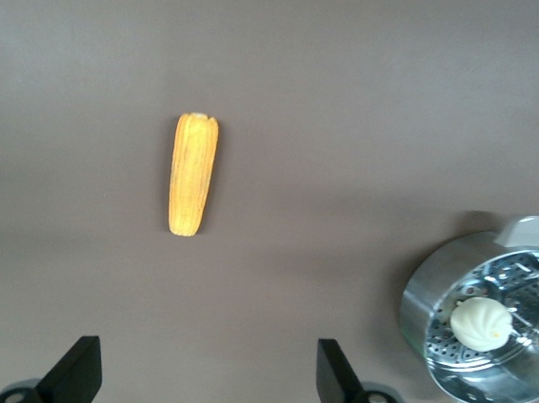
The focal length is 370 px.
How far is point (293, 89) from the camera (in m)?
0.47
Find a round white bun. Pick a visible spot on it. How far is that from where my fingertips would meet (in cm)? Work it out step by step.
Where the fingertips would meet: at (212, 347), depth ≈ 16.4 cm
Round white bun: at (481, 324), depth ≈ 52.7 cm
Ahead = object depth - fingertip depth = 52.7 - 16.4 = 36.3 cm
Right of the fingertips ≈ 36.4 cm
Down from the fingertips ≈ 10.1 cm
Distance = √(ahead² + right² + down²) = √(36.3² + 36.4² + 10.1²) = 52.4 cm
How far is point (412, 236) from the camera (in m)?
0.52
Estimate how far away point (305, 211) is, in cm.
50.8
